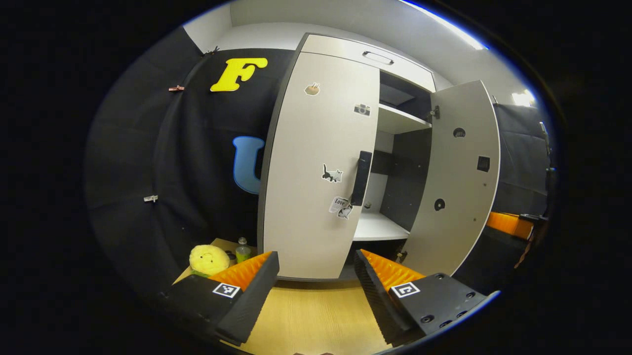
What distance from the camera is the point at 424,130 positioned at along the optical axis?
0.47 meters

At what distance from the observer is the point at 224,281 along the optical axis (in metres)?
0.08

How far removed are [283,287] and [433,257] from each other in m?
0.60

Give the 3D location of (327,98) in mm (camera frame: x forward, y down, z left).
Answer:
(360, -240, -33)

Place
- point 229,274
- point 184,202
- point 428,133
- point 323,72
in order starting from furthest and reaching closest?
point 184,202, point 428,133, point 323,72, point 229,274

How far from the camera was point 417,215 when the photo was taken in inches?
18.19

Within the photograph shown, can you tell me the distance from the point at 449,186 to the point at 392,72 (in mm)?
459

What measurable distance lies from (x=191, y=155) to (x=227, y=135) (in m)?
0.25

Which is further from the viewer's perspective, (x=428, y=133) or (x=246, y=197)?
(x=246, y=197)

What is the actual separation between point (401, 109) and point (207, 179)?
1.07 metres

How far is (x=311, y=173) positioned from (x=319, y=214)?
12.7 centimetres

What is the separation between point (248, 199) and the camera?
779 millimetres

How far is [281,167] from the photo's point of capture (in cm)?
37.7

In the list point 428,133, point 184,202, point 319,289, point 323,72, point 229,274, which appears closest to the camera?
point 229,274

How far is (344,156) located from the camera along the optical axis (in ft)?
1.27

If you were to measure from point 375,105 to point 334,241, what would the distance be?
1.521ft

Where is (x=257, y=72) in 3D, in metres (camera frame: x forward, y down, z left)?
(0.651, -0.692, 0.321)

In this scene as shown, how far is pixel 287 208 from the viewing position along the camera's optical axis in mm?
398

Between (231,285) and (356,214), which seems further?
(356,214)

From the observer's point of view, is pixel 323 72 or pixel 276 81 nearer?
pixel 323 72

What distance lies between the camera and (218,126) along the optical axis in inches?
26.30

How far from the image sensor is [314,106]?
1.182 ft

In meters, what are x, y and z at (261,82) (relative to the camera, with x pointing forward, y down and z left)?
(0.673, -0.608, 0.287)
